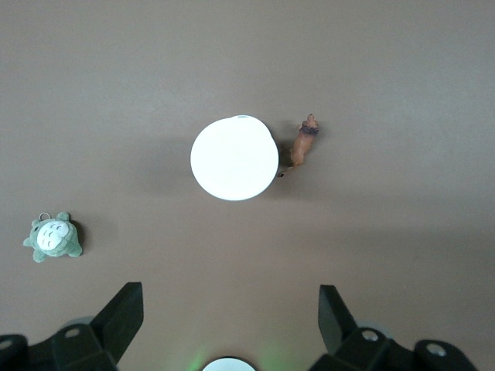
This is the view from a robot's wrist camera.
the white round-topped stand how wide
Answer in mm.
115 mm.
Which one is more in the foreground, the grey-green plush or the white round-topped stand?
The white round-topped stand.
